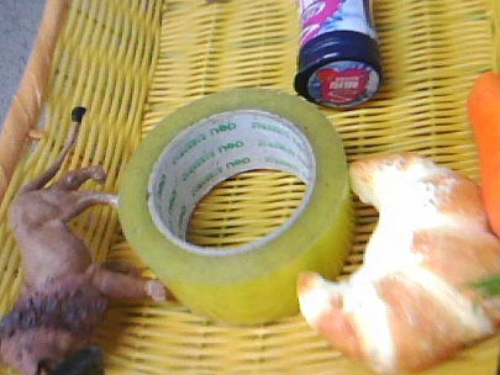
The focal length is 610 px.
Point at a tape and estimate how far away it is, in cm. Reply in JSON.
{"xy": [226, 135], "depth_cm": 32.1}
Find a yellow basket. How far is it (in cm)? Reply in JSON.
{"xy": [132, 43], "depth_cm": 39.7}
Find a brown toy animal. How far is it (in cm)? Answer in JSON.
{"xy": [56, 313], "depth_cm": 26.9}
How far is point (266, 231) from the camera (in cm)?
32.7
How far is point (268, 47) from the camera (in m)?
0.398
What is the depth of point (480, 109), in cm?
30.5
